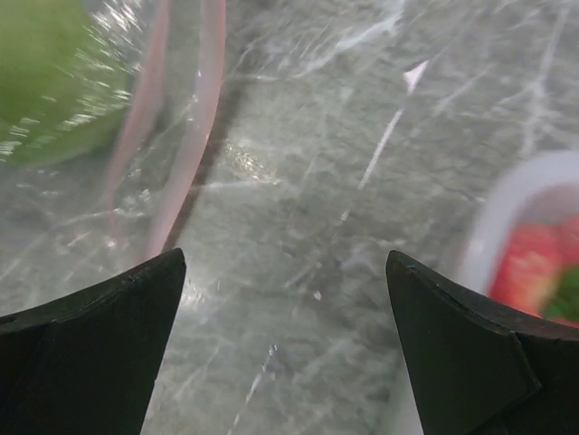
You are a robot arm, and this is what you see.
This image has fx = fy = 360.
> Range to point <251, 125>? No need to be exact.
Around 9 in.
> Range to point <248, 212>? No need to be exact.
Around 9 in.
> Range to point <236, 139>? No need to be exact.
Around 9 in.
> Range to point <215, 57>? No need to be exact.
Around 9 in.
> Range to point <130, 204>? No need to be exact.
Around 9 in.
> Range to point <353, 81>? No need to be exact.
Around 9 in.
